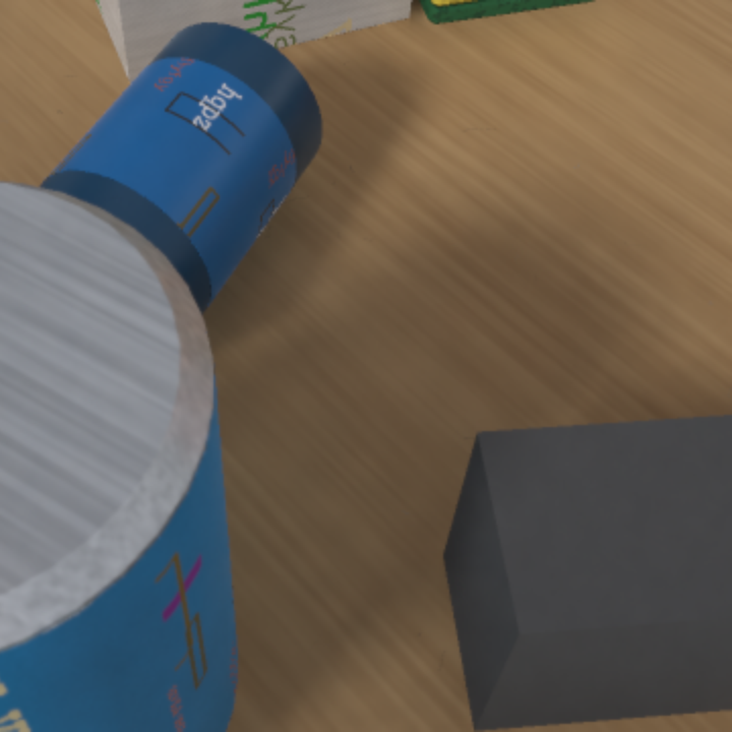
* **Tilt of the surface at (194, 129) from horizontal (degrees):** 19
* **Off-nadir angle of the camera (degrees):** 35
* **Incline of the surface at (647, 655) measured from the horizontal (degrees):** 90
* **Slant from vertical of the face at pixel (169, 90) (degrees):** 81
